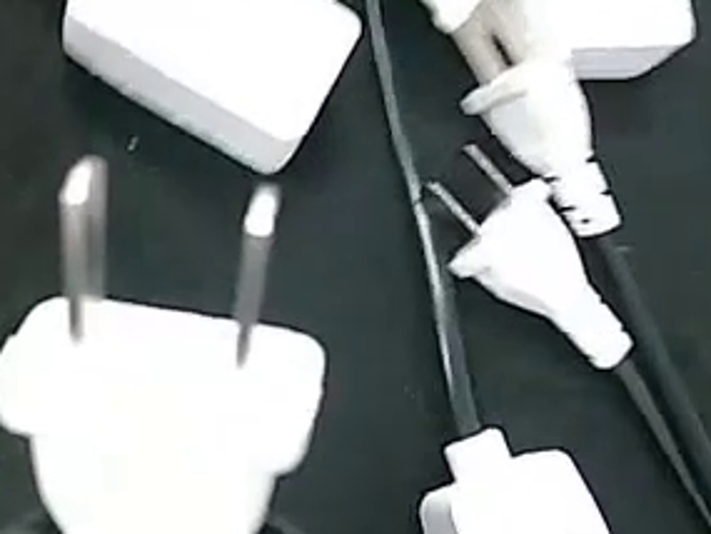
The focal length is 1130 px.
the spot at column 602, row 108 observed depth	25.2 centimeters.
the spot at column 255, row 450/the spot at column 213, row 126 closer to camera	The spot at column 255, row 450.
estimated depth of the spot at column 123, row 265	20.9 centimeters.
